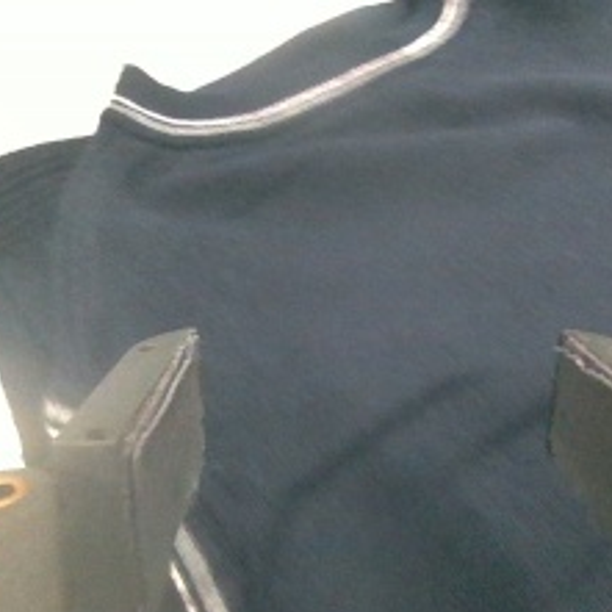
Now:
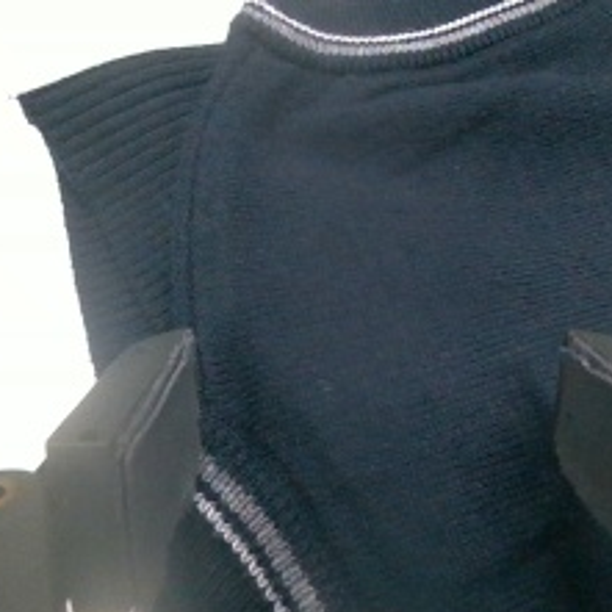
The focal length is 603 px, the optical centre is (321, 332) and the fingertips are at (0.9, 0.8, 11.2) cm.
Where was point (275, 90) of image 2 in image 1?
[138, 164]
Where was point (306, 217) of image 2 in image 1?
[170, 260]
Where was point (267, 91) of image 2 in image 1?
[132, 166]
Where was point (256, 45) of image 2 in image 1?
[121, 132]
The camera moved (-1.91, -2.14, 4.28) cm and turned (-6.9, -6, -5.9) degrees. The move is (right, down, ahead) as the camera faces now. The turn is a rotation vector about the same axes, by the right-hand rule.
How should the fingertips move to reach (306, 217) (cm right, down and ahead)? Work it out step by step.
Same point in image 1: (170, 260)
Lens distortion: small
Without the rotation = (170, 260) rotated by (6.9, 6, 5.9) degrees = (245, 175)
Shift in x = 245 - 306 = -61 px
Pixels from centre = 245 - 321 = -76 px
Depth = (focal length × move right - pixels from centre × move ahead) / shift = (603 × (-1.91) - (-76) × 4.28) / (-61) = (-1151.73 - (-325.28)) / (-61) = -826.45 / (-61) = 13.5 cm
Right of the camera = (x - centre x) × depth / focal length = (306 - 321) × 13.5 / 603 = -0.3 cm
Down from the camera = (y - centre y) × depth / focal length = (217 - 332) × 13.5 / 603 = -2.6 cm
Offset = (right, down, depth) - fingertips = (-0.3, -2.6, 13.5) - (0.9, 0.8, 11.2) = (-1.2, -3.4, 2.3) cm
Between the fingers? no
